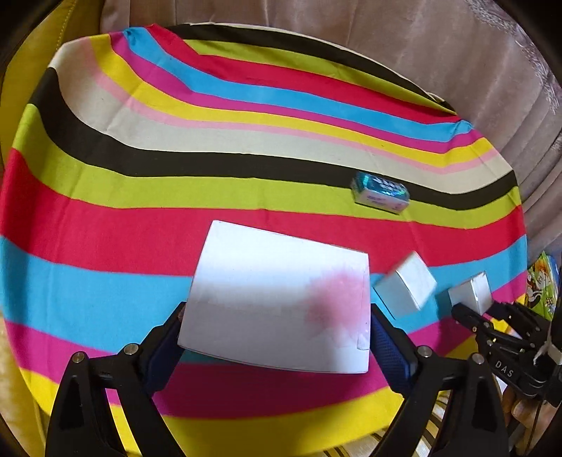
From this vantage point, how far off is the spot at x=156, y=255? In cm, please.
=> about 15.5 cm
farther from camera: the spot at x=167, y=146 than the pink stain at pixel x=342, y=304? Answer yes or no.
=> yes
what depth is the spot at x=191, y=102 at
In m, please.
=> about 0.275 m
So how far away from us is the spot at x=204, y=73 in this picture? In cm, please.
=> about 30.2 cm
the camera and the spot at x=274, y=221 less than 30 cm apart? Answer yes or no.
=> yes
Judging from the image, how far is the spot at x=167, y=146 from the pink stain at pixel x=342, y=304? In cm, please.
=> about 25.0 cm
